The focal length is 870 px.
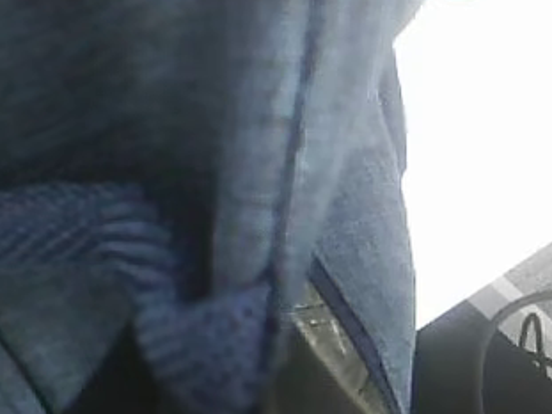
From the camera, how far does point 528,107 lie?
0.357 metres

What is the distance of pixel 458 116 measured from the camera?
34.6 cm

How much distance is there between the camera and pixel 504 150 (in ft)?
1.171

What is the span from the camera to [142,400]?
86mm

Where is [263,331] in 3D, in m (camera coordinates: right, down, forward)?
(-0.001, 0.014, 0.099)

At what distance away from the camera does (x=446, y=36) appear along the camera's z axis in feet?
1.111

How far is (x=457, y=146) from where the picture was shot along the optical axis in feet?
1.143

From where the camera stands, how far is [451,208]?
0.352 metres

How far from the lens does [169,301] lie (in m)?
0.107

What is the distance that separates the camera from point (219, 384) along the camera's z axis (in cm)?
9.0

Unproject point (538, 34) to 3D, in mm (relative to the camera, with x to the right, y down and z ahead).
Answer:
(104, -69, 353)
